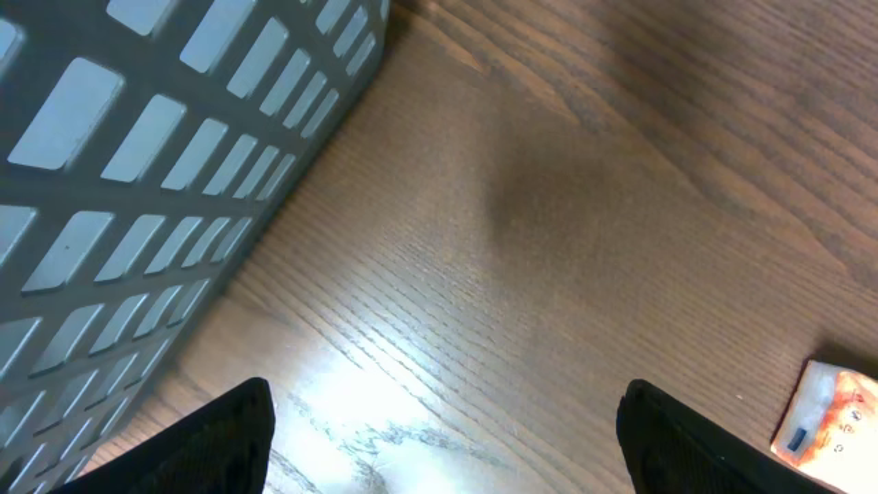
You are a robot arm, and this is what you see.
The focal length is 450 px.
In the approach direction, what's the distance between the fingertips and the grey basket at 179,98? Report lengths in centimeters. 5.4 cm
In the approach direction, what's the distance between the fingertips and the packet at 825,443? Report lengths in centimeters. 8.2 cm
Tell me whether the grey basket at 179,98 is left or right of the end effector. left
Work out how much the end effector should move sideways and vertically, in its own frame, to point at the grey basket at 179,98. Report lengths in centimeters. left: 7.0 cm, up: 5.6 cm
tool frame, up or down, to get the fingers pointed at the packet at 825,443 down
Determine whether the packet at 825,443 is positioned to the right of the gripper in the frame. yes
